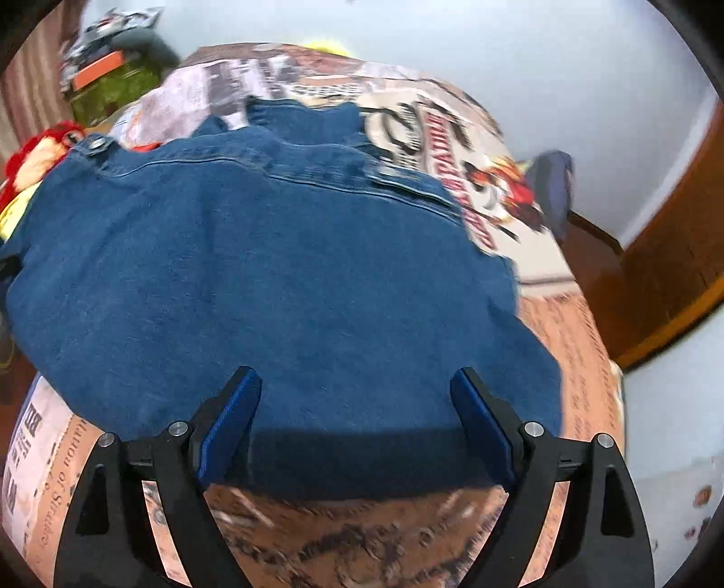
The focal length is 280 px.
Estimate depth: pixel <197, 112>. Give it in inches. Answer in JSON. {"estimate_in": 13.6}
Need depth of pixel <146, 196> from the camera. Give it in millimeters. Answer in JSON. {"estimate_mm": 149}
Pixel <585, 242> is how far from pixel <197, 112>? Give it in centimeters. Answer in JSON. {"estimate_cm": 188.0}
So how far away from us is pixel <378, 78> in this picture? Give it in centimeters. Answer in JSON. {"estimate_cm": 41.7}
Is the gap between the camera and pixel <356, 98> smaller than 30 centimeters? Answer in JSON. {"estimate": false}
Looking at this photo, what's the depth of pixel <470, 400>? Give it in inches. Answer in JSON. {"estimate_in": 3.7}
